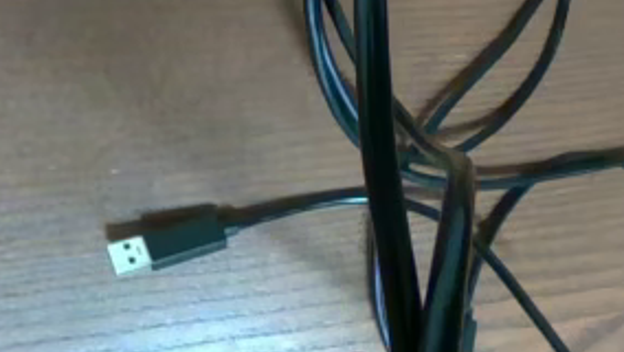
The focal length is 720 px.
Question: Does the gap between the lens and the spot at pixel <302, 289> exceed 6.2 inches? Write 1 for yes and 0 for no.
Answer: 1

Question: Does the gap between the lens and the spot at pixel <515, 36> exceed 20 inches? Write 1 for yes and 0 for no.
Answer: 0

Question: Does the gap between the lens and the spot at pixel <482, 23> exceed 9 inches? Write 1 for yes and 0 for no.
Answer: 1

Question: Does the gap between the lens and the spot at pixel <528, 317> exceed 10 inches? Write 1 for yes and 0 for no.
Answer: 1

